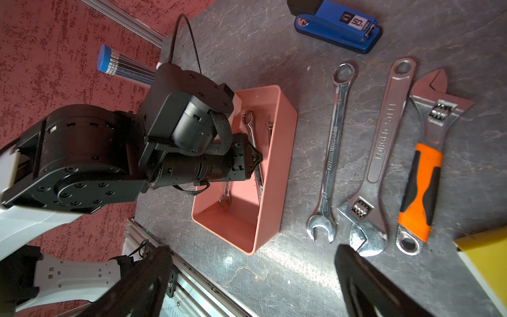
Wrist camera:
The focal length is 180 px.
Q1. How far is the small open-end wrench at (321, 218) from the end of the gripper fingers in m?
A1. 0.212

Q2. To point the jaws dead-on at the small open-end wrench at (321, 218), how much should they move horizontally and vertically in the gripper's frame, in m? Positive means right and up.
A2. [0.108, -0.115]

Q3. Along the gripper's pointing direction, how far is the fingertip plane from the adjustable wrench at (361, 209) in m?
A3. 0.123

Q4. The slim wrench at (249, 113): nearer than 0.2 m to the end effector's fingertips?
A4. No.

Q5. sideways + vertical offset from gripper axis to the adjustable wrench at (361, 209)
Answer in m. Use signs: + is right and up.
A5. [0.149, -0.080]

